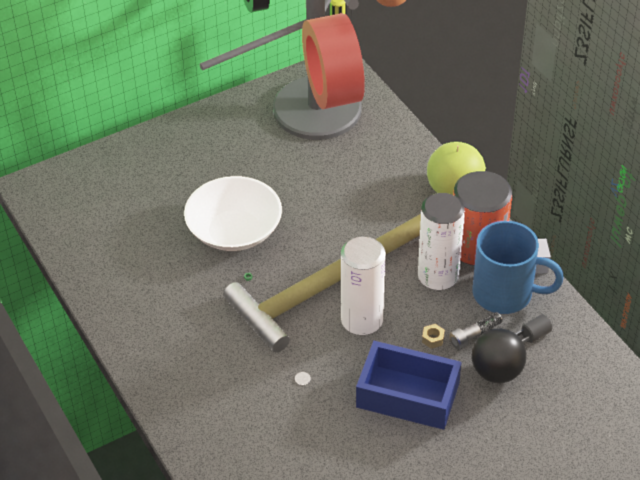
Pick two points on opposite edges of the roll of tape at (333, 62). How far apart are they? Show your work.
Real span ≈ 10.8 cm
Endpoints: (324, 17), (342, 104)
Apparent span = √((342 - 324)² + (104 - 17)²) = 89 px
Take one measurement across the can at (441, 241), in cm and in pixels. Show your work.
Real span ≈ 5.1 cm
Endpoints: (420, 240), (461, 242)
Apparent span = √((461 - 420)² + (242 - 240)²) = 41 px
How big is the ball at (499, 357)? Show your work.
Real span ≈ 6.5 cm
Endpoints: (499, 328), (499, 382)
Apparent span = 382 - 328 = 54 px
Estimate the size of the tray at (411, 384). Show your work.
Real span ≈ 11.4 cm
Endpoints: (362, 372), (454, 396)
Apparent span = √((454 - 362)² + (396 - 372)²) = 95 px
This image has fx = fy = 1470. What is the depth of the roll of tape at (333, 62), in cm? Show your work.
Distance from the camera = focal length · real span / apparent span = 1470 · 10.8 / 89 = 178.4 cm
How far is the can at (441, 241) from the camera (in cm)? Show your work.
Distance from the camera = focal length · real span / apparent span = 1470 · 5.1 / 41 = 182.9 cm
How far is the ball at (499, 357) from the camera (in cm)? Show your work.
Distance from the camera = focal length · real span / apparent span = 1470 · 6.5 / 54 = 176.9 cm
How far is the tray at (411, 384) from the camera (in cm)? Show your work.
Distance from the camera = focal length · real span / apparent span = 1470 · 11.4 / 95 = 176.4 cm
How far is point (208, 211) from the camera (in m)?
1.993
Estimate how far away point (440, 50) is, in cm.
353.4
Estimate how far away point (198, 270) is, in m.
1.937
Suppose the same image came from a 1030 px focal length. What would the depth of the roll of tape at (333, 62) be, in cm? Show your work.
Distance from the camera = focal length · real span / apparent span = 1030 · 10.8 / 89 = 125.0 cm
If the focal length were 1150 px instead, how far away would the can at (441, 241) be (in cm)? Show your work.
Distance from the camera = focal length · real span / apparent span = 1150 · 5.1 / 41 = 143.0 cm
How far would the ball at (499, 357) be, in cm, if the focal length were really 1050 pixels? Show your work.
Distance from the camera = focal length · real span / apparent span = 1050 · 6.5 / 54 = 126.4 cm
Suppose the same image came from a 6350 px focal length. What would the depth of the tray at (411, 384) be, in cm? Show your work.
Distance from the camera = focal length · real span / apparent span = 6350 · 11.4 / 95 = 762.0 cm
